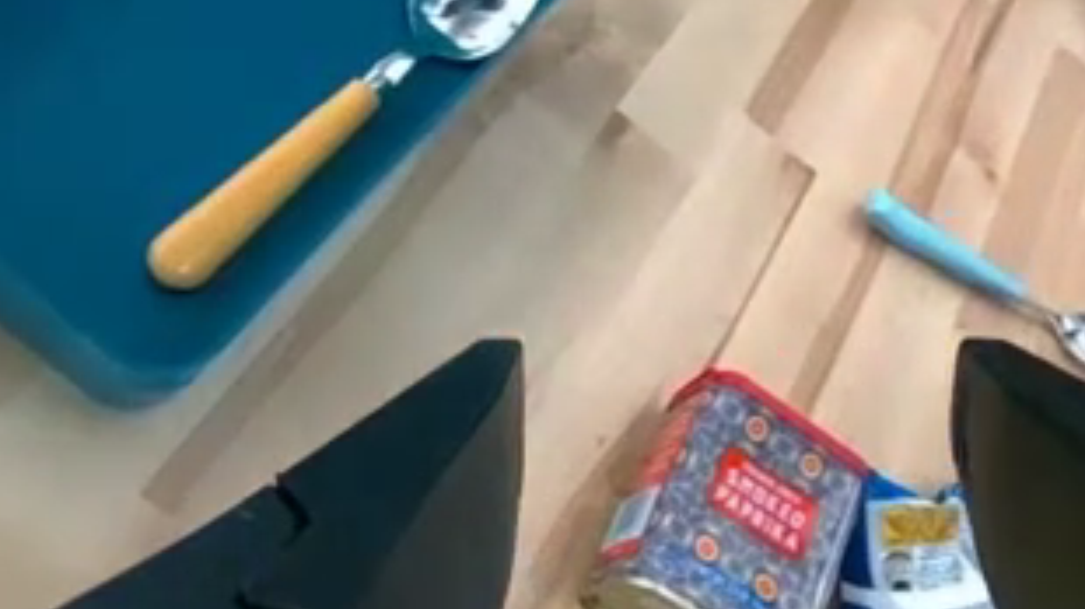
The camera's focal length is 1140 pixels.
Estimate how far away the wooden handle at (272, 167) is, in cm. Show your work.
Actual span ≈ 9.6 cm
Edge pixels: (159, 281), (359, 81)
Apparent span = √((359 - 159)² + (281 - 81)²) = 283 px
Distance from the camera = focal length · actual span / apparent span = 1140 · 9.6 / 283 = 38.7 cm
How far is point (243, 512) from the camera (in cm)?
7.0
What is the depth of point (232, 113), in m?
0.380
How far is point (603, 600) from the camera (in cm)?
35.0
